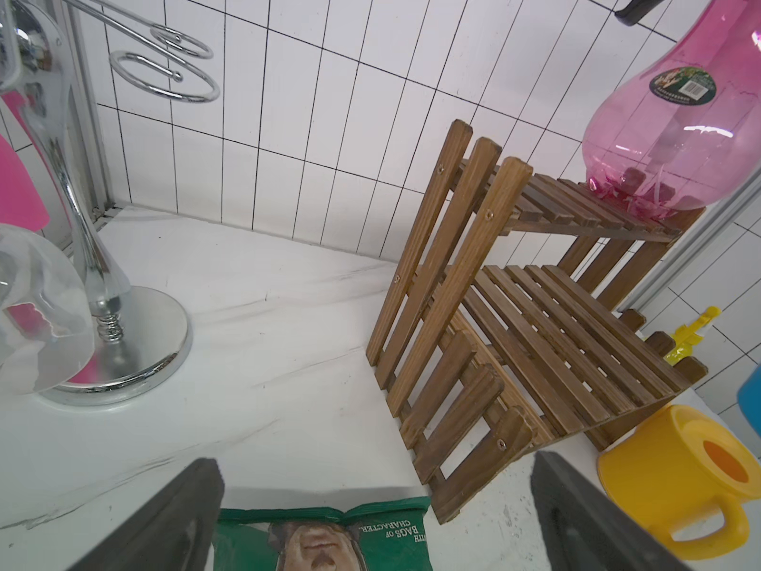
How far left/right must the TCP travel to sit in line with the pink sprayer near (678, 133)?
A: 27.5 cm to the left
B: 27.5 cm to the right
B
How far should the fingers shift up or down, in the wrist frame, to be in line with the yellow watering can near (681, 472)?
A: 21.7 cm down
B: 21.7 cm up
A
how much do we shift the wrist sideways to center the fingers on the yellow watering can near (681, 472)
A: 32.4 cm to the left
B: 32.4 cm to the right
B
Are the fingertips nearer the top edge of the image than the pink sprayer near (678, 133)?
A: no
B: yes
A
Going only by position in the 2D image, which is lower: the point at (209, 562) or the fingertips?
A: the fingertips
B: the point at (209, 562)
B
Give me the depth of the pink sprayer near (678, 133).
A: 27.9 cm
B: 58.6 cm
A
